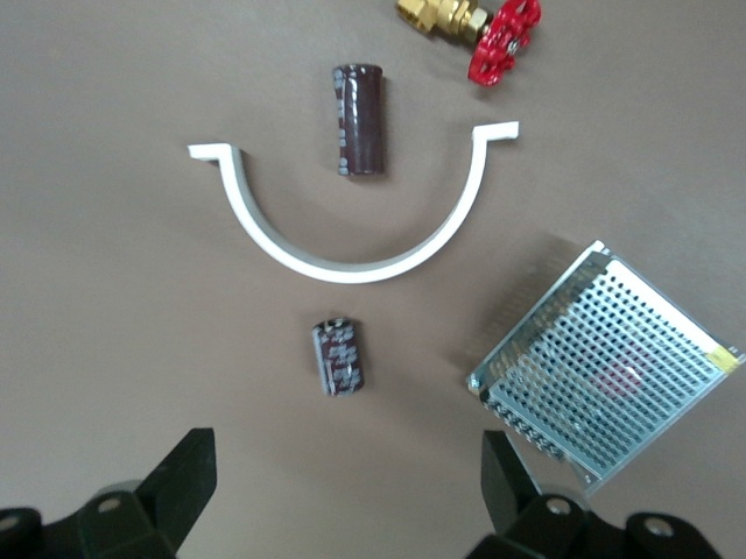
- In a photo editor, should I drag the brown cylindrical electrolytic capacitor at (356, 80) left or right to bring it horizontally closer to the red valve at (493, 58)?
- Right
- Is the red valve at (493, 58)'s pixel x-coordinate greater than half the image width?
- Yes
